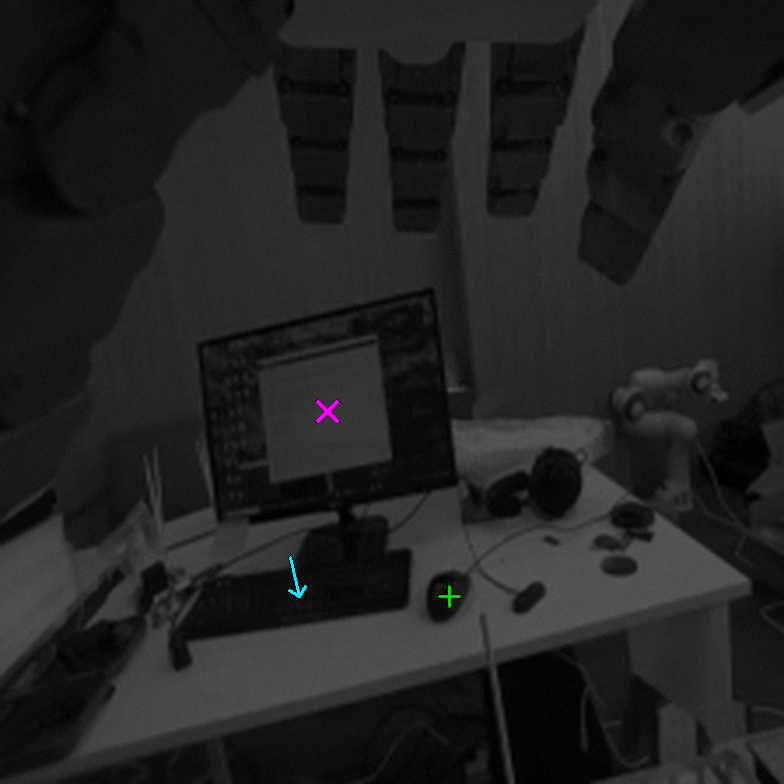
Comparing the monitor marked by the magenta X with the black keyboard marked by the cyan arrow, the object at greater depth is the monitor.
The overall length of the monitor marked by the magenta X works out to 53.5 cm.
